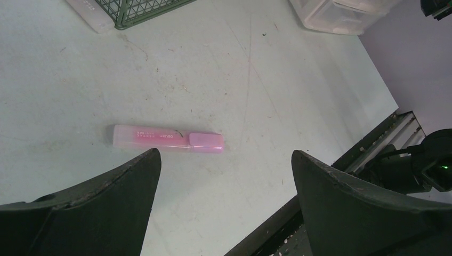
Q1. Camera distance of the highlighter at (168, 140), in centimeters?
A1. 24 cm

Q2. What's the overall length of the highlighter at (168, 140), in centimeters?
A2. 12 cm

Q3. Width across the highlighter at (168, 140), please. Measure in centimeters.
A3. 2 cm

